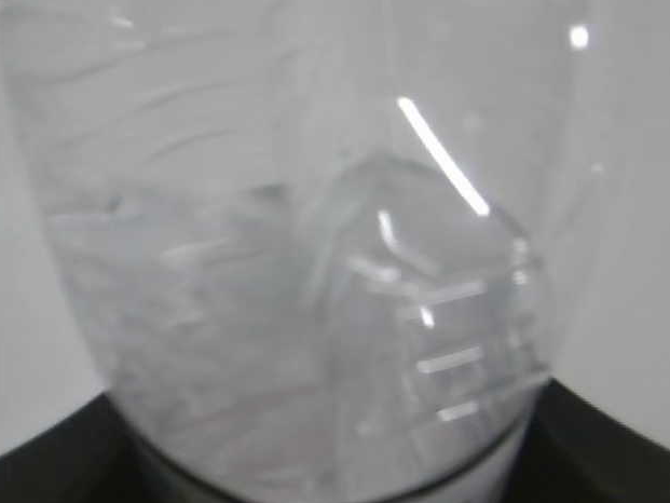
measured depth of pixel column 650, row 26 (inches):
14
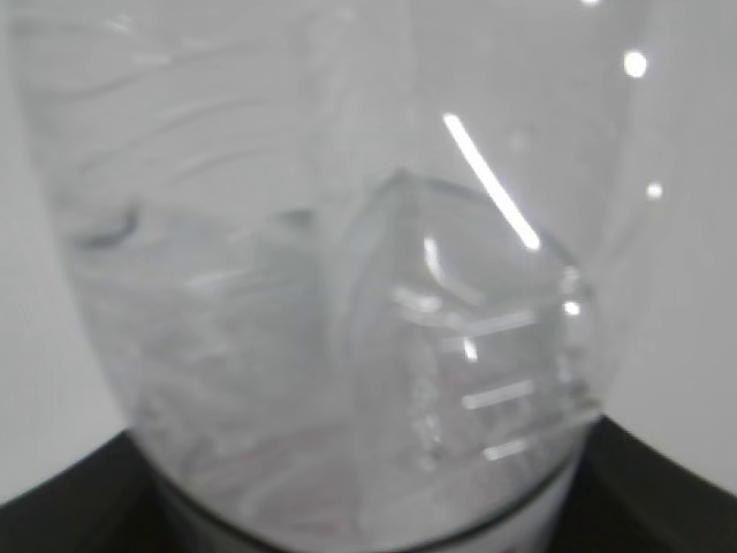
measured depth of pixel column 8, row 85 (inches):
12
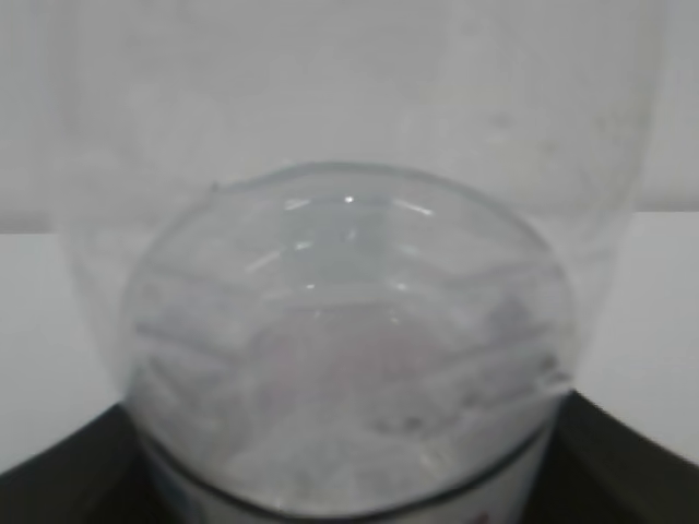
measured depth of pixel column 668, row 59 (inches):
11
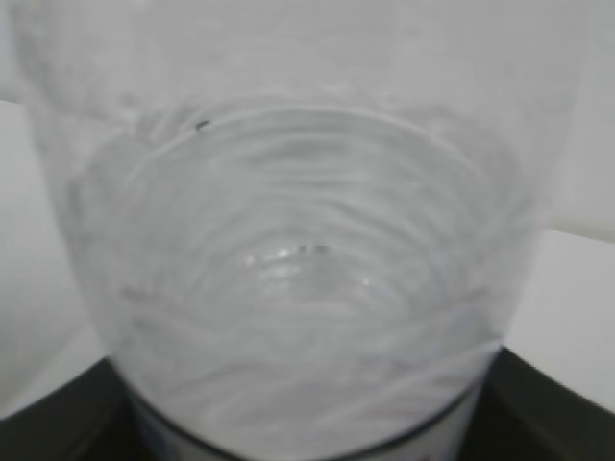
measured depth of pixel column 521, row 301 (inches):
13
